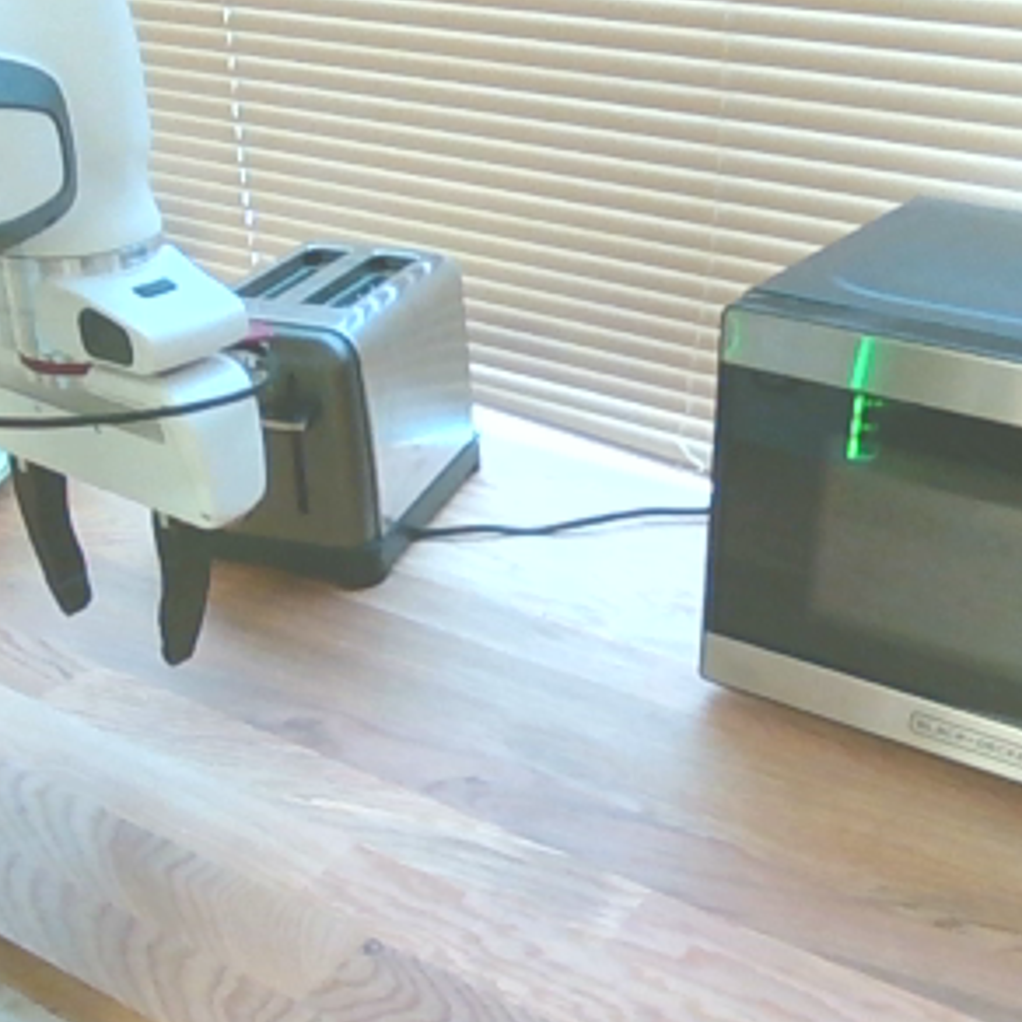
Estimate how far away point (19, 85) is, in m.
0.544
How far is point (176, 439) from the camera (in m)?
0.640
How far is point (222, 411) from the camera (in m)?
0.637
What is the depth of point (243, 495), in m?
0.658
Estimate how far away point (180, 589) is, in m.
0.705
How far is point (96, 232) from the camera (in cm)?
61.7
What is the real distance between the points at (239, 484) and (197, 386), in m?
0.051
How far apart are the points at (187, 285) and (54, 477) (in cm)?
15.4
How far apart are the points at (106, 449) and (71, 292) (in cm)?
8.6
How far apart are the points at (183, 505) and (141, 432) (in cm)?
3.9
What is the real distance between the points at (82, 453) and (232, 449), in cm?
9.5
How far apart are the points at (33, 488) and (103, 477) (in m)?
0.075
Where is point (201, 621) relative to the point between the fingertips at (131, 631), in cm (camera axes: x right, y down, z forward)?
4.7, -0.6, -3.0
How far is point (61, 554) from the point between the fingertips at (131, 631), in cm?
5.6
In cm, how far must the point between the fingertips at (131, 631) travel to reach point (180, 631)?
5.6
